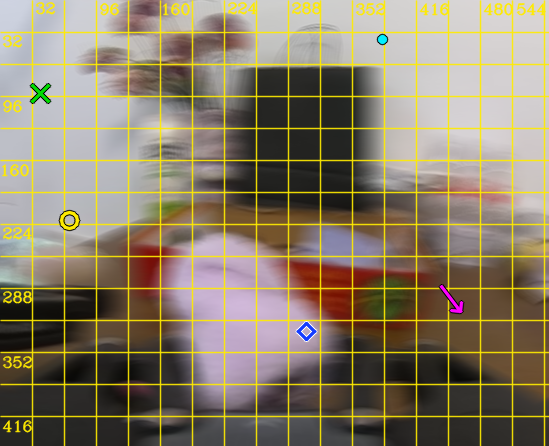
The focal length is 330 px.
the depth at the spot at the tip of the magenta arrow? Roughly 36 cm.
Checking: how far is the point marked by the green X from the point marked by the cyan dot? Roughly 117 cm.
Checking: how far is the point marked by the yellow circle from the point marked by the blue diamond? Roughly 121 cm.
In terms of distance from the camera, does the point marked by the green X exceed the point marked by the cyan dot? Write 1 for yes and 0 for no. 1
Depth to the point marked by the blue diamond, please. Roughly 9 cm.
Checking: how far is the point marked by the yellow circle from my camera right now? Roughly 103 cm.
